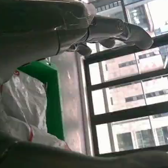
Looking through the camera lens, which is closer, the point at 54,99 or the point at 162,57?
the point at 54,99

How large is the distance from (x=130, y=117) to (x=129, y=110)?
0.108 metres

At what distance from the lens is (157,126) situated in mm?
2120

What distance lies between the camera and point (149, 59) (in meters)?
2.482

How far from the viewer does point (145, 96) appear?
7.617ft

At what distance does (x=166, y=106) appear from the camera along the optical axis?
2113 mm

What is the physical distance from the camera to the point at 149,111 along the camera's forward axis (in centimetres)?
218.8

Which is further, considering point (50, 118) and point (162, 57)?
point (162, 57)

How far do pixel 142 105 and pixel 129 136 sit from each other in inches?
20.11

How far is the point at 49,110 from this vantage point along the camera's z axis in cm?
53.3

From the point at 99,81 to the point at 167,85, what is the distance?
3.616ft

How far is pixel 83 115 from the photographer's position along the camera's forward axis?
2.396 metres

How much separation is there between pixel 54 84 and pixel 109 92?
2.111m

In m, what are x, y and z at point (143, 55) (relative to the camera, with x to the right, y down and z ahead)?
(0.983, -0.477, 2.544)

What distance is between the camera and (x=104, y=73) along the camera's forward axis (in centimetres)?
273.2

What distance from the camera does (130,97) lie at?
7.945 ft

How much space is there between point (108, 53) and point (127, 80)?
1.928 feet

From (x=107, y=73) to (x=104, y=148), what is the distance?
1.204 meters

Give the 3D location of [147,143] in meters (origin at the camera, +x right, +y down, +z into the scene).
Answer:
(0.881, 0.839, 2.110)

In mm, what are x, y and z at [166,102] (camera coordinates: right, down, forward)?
(1181, 258, 2121)

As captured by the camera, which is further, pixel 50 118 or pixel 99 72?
pixel 99 72
